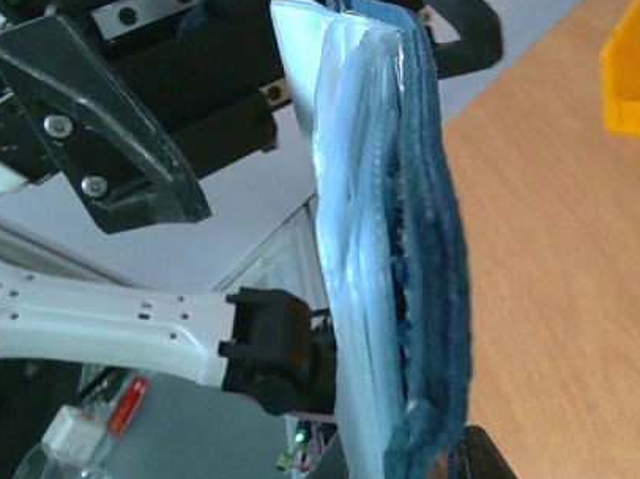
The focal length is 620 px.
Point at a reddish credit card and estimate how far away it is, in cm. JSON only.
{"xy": [131, 401], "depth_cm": 87.3}
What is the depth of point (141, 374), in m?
0.90
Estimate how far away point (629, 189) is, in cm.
49.9
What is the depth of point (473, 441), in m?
0.08
